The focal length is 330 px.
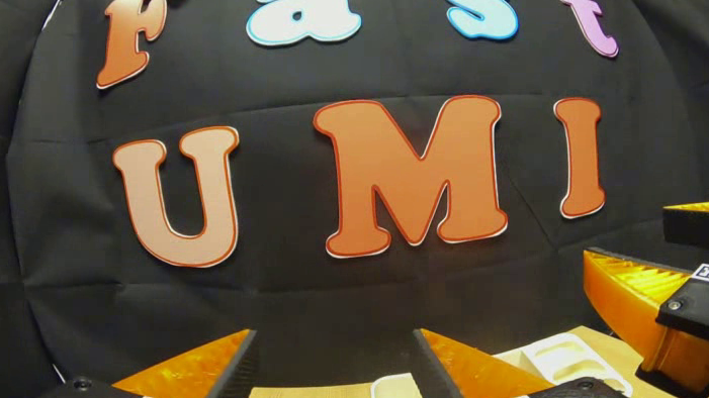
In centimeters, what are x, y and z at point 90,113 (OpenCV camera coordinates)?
(-63.4, -22.7, 56.3)

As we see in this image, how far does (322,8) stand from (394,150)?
382 mm

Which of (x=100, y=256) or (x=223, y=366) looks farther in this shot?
(x=100, y=256)

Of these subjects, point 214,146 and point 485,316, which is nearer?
point 214,146

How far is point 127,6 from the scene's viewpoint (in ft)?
1.75

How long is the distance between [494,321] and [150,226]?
843 mm

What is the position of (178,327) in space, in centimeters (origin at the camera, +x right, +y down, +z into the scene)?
(-41.4, 36.1, 63.9)

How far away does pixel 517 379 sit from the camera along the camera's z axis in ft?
0.28

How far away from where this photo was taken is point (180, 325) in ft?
2.10

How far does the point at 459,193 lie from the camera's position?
2.057 ft

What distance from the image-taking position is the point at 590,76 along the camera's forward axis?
2.144 ft

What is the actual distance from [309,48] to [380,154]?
0.927 feet

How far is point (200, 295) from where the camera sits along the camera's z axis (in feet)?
2.09

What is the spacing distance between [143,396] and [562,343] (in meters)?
0.61

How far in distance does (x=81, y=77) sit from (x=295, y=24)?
583mm

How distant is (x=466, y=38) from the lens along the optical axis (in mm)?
605

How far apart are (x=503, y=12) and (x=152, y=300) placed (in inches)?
45.68

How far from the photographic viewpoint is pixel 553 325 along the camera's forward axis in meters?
0.73

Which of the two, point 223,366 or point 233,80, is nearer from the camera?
point 223,366

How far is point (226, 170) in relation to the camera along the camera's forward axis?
587mm

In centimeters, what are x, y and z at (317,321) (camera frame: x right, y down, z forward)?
(-7.7, 30.6, 65.8)
